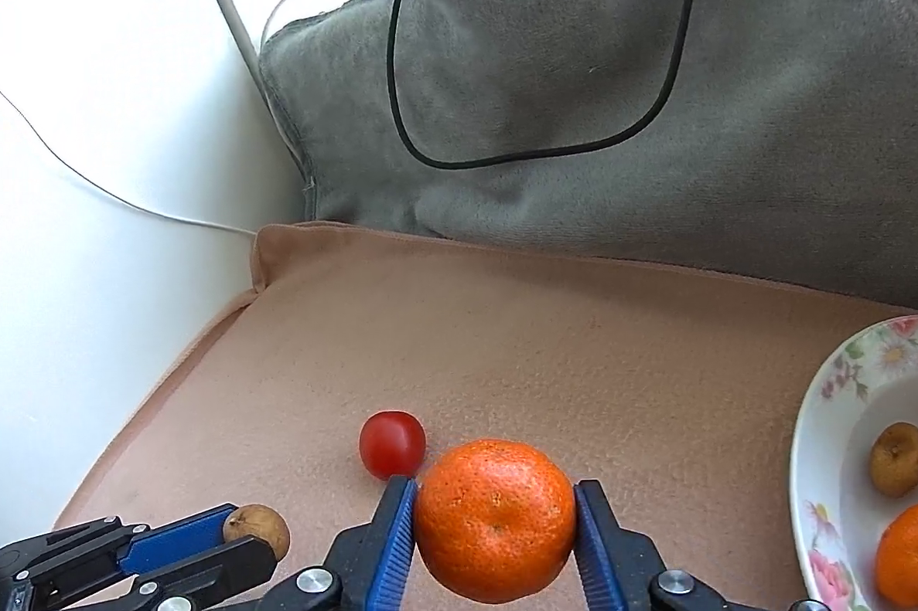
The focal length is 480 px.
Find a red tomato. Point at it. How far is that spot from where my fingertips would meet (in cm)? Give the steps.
Where the fingertips would meet: at (492, 501), depth: about 12.9 cm
Red tomato: at (391, 443), depth: about 20.9 cm
Ahead = object depth - fingertip depth = 20.9 - 12.9 = 8.0 cm
Right of the fingertips: about -4.5 cm
Down from the fingertips: about -0.4 cm
Straight-line distance = sqrt(ahead^2 + right^2 + down^2) = sqrt(8.0^2 + (-4.5)^2 + (-0.4)^2) = 9.2 cm
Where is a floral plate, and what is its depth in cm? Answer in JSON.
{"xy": [850, 362], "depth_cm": 15.4}
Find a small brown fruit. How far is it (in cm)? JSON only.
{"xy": [258, 530], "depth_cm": 15.4}
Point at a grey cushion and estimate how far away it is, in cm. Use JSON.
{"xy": [718, 115], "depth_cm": 16.2}
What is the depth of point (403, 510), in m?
0.10
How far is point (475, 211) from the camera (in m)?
0.29
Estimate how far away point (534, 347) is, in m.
0.25
